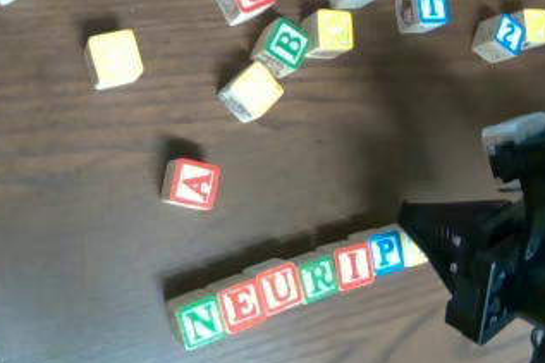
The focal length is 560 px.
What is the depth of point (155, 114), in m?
0.403
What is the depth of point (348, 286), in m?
0.416
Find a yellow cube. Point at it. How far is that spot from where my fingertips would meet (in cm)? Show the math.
Where the fingertips would meet: pixel (251, 356), depth: about 9.5 cm
Yellow cube: pixel (112, 55), depth: about 36.5 cm
Forward = object depth - fingertip depth = 36.5 - 9.5 = 27.0 cm
Right of the fingertips: about -9.3 cm
Down from the fingertips: about -10.1 cm
Total distance = sqrt(forward^2 + right^2 + down^2) = sqrt(27.0^2 + (-9.3)^2 + (-10.1)^2) = 30.3 cm
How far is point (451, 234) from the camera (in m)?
0.376
